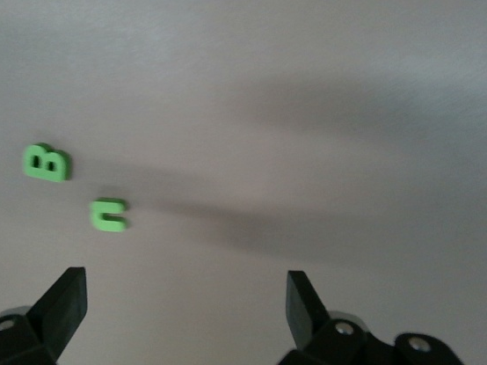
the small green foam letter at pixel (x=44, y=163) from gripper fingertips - 147 millimetres
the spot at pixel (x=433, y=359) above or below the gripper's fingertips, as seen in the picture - below
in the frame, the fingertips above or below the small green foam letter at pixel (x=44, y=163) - below
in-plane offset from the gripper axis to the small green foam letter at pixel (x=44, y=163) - 108 millimetres left / 51 millimetres up
